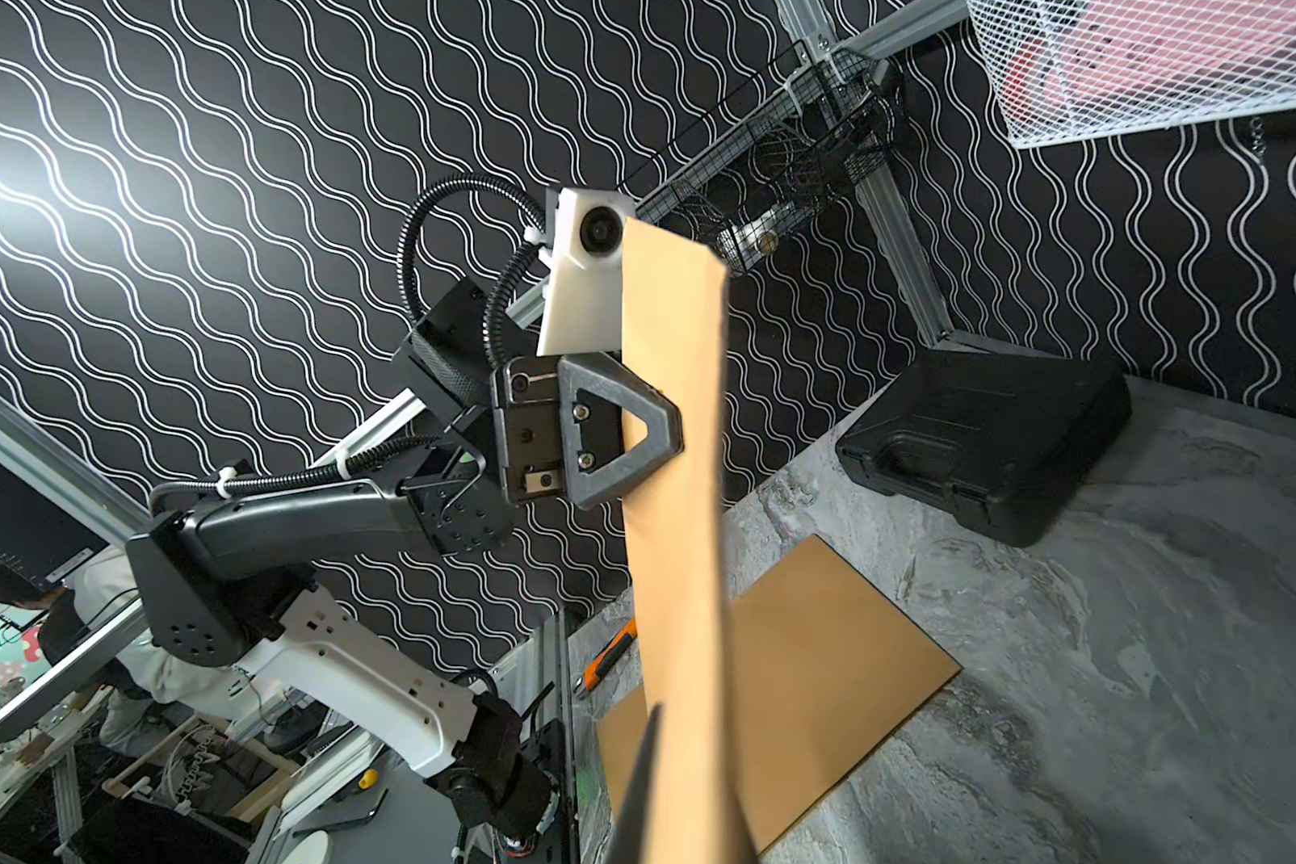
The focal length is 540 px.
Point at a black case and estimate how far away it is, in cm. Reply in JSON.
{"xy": [986, 433], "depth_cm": 54.3}
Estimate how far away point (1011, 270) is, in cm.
68.4
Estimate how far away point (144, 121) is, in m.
0.568
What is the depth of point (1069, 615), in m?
0.436
